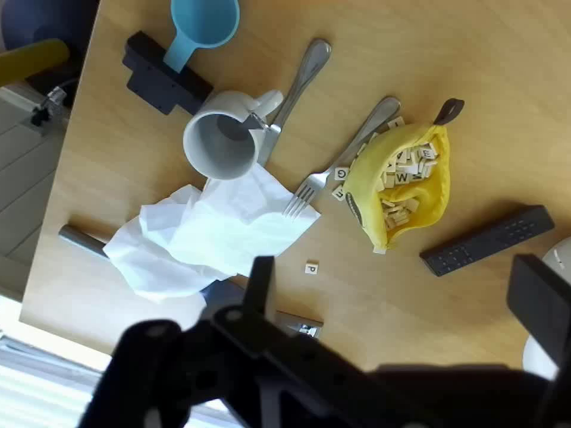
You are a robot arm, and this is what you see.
* **pixel 316,258 depth estimate:** 68.2 centimeters
* **deeper of pixel 345,24 and pixel 209,223:** pixel 209,223
* **camera-nearest of pixel 371,269 and pixel 75,368:** pixel 371,269
* **pixel 357,272 z distance from camera:** 68.6 centimeters
* **lens-to-pixel 21,116 distance:** 133.3 centimeters
